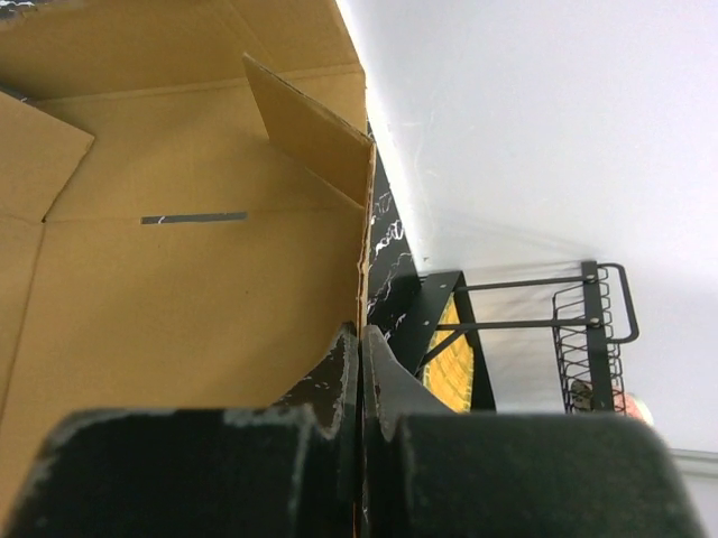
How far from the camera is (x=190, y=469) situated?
0.031m

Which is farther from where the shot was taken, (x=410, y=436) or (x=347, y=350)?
(x=347, y=350)

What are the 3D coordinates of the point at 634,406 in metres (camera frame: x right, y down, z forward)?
(0.319, 0.156, 0.511)

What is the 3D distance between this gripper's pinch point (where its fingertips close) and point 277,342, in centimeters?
5.3

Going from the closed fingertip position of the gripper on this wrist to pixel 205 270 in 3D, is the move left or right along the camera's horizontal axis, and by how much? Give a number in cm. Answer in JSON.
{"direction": "left", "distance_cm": 7.0}

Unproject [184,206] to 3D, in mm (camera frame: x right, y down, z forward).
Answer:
(-86, -32, 210)

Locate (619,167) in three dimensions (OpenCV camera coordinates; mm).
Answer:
(292, -121, 497)

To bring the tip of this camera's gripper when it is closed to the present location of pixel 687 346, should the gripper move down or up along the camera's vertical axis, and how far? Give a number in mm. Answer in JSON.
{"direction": "down", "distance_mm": 75}

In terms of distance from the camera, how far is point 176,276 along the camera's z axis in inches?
7.98

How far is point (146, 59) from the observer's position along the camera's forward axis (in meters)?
0.206

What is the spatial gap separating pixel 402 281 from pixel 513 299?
0.173 m

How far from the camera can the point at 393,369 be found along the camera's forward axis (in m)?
0.100

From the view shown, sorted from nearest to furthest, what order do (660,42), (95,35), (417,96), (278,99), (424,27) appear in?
1. (278,99)
2. (95,35)
3. (660,42)
4. (424,27)
5. (417,96)

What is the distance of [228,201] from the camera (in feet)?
0.676

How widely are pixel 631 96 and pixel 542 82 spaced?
0.301 ft

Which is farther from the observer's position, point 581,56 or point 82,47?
point 581,56

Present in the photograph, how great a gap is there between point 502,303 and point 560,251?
0.387ft

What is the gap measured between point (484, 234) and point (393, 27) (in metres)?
0.288

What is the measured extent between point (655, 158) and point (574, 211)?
0.328 feet

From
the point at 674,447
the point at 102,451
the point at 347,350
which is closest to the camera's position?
the point at 102,451

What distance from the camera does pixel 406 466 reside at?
31mm

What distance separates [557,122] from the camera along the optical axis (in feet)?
1.645

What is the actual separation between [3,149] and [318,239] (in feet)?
0.521

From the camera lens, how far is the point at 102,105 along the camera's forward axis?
22.8cm

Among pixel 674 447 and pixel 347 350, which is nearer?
pixel 347 350

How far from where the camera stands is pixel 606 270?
21.70 inches

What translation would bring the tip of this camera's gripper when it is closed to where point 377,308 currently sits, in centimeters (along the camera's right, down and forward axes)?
(1.9, 2.3, 38.3)
